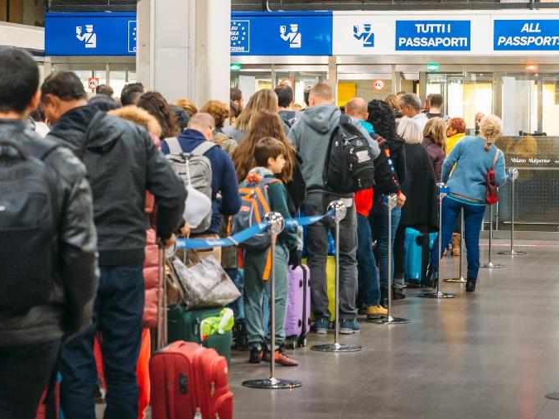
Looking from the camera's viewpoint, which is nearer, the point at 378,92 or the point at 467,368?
the point at 467,368

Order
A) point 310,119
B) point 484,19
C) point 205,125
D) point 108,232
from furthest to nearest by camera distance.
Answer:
1. point 484,19
2. point 310,119
3. point 205,125
4. point 108,232

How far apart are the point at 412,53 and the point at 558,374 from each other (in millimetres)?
10987

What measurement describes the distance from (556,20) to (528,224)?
9.97ft

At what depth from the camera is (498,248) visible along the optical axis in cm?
1720

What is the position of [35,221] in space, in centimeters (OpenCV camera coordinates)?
(-71, 3, 363)

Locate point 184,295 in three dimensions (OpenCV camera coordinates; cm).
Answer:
(-54, 49, 710)

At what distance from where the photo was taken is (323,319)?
375 inches

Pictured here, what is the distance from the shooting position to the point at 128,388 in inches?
211

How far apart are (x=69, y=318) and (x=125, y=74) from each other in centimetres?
1568

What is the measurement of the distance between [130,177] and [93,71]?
14.4 m

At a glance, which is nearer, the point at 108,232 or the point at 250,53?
the point at 108,232

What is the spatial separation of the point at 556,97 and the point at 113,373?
14.3 metres

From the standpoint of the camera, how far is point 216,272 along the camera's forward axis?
737 centimetres

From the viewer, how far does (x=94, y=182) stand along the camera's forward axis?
517 centimetres

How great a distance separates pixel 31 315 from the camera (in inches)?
147

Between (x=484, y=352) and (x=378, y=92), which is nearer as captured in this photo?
(x=484, y=352)

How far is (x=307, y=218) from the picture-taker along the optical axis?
8745 mm

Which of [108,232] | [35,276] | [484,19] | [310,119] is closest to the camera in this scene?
[35,276]

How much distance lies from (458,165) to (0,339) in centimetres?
908

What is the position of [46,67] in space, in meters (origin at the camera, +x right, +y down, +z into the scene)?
(-3.63, -2.22, 19.53)

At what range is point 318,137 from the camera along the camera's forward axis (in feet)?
30.6

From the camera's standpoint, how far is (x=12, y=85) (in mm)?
3861
